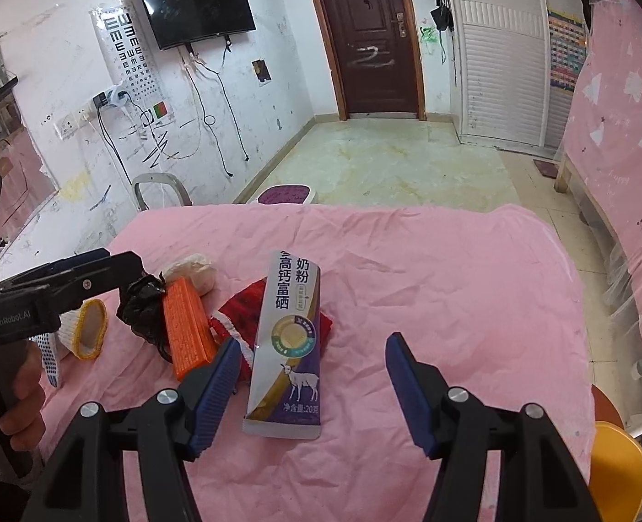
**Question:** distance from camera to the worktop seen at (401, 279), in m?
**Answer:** 0.210 m

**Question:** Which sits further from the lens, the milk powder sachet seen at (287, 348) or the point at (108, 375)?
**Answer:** the point at (108, 375)

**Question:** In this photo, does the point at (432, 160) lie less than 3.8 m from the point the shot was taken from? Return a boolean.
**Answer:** true

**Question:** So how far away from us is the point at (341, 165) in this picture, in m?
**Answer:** 1.980 m

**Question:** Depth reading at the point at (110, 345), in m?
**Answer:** 0.210 m

